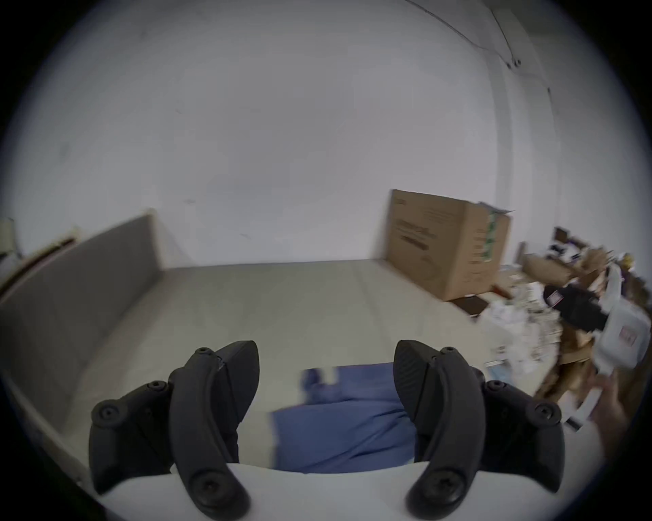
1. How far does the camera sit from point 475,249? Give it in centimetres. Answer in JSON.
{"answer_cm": 76.4}
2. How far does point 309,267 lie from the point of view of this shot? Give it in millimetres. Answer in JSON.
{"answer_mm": 1167}
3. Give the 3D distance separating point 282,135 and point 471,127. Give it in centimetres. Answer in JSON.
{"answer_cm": 166.3}
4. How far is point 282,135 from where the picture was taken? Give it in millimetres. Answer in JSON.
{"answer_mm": 910}
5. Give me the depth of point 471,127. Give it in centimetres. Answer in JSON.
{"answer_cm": 113.6}
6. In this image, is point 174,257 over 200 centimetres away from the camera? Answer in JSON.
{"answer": false}
